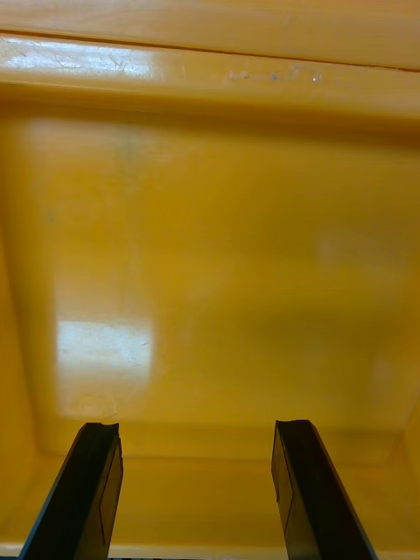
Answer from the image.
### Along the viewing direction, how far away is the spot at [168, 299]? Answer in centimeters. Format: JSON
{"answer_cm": 22.8}

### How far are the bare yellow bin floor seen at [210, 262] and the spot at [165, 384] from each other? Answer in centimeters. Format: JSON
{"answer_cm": 10.3}

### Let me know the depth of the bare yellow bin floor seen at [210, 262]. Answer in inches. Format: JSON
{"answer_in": 8.6}

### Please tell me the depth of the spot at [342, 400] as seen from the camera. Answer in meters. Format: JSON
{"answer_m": 0.266}

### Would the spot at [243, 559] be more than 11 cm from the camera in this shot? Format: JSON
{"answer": true}

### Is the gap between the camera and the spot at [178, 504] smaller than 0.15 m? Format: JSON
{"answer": false}

